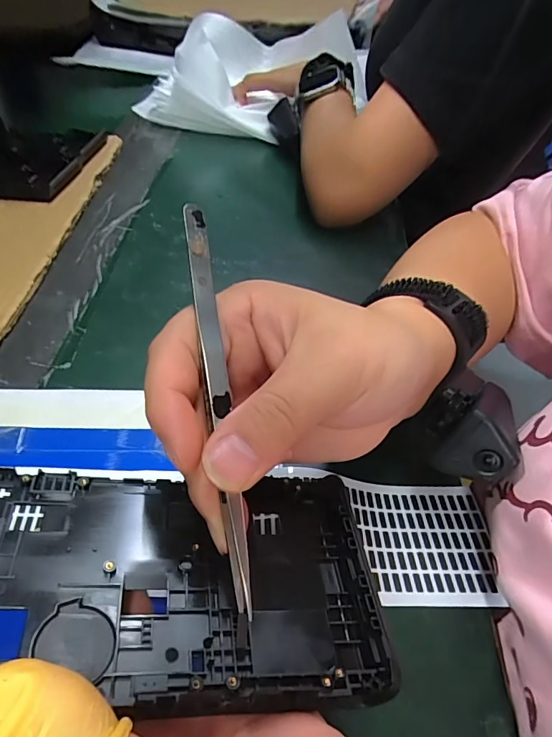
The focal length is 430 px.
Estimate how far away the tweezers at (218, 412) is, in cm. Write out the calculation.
Opposite edges: (194, 204), (244, 617)
Actual size across the line of sight ≈ 13.2 cm
Size in the image = √((244 - 194)² + (617 - 204)²) = 416 px
Depth = focal length · actual size / size in the image = 430 · 13.2 / 416 = 13.6 cm
